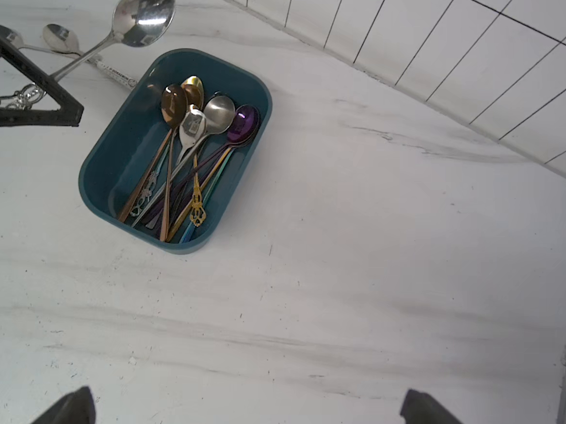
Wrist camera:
[request] From where the camera sits, does the held spoon at <144, 15> lie nearer than the box at <121, 146>?
[reply] Yep.
[request] From where the camera sits, does the spot at pixel <105, 349> lie nearer than the spot at pixel <160, 190>?
[reply] Yep.
[request] From where the camera sits, does the spot at pixel <274, 284> lie nearer than the spot at pixel <306, 116>?
[reply] Yep.
[request] From where the camera sits, does the spot at pixel <6, 163> lie nearer than the spot at pixel <547, 340>?
[reply] Yep.
[request] please estimate depth for the spot at pixel <45, 335>
[reply] Roughly 33 centimeters.
[request] Judging from the image, how far is the box at <121, 146> from the held spoon at <144, 15>?
[reply] Roughly 17 centimeters.
[request] how far between the spot at pixel <274, 284> and the spot at pixel <160, 190>
[reply] Roughly 18 centimeters.
[request] distance the spot at pixel <547, 340> and the spot at pixel <306, 116>
[reply] Roughly 42 centimeters.
